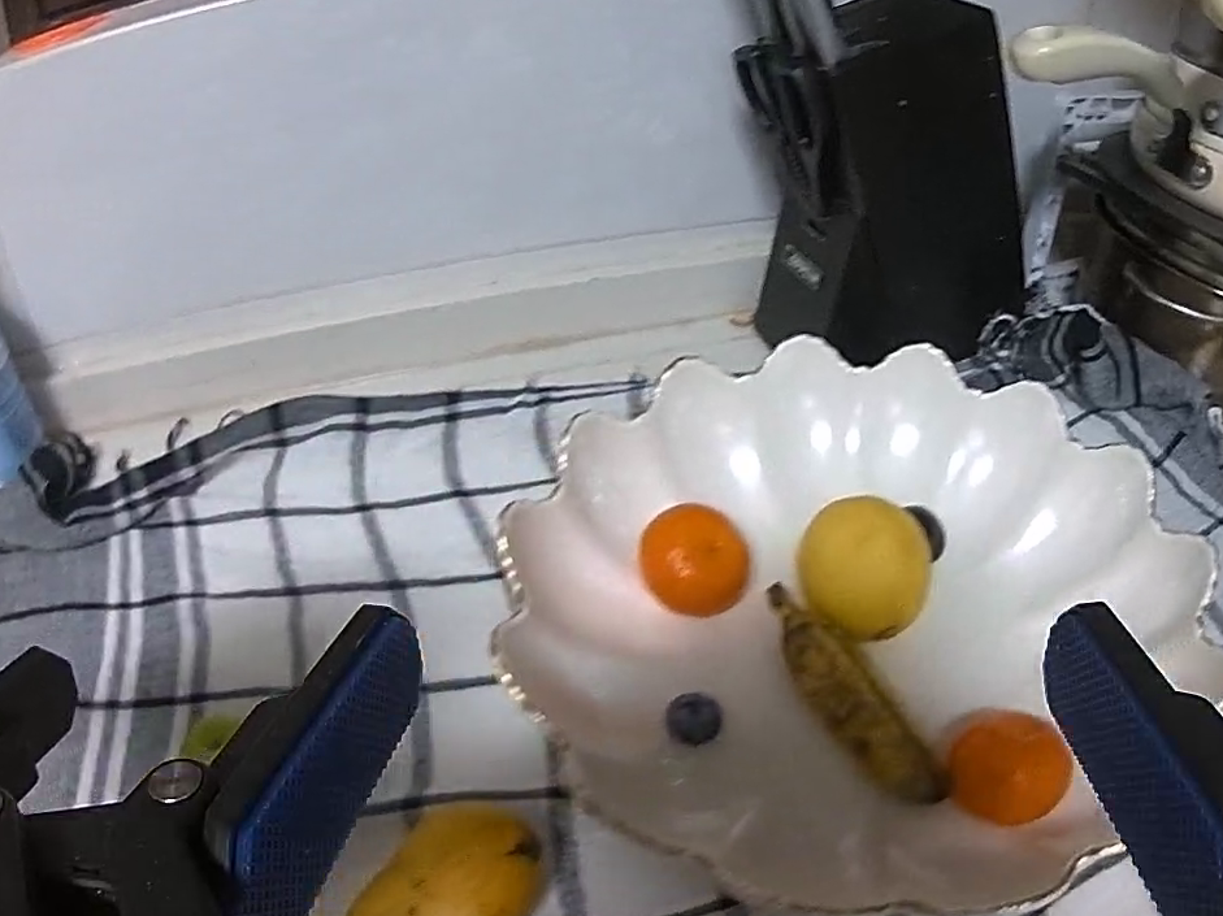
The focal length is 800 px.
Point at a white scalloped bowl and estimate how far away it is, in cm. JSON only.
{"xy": [1048, 522], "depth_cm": 35.9}
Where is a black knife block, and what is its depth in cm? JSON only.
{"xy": [918, 254], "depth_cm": 44.9}
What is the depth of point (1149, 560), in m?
0.312
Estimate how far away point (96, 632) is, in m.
0.296
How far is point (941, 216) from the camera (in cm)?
44.0
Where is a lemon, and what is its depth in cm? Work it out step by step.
Location: (861, 552)
Opposite edges: (803, 535), (925, 596)
Apparent span = √((925 − 803)² + (596 − 535)²) = 136 px
Real span ≈ 5.6 cm
Distance = focal length × real span ÷ apparent span = 800 × 5.6 ÷ 136 = 32.9 cm
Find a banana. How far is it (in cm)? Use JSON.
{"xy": [824, 664], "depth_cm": 29.0}
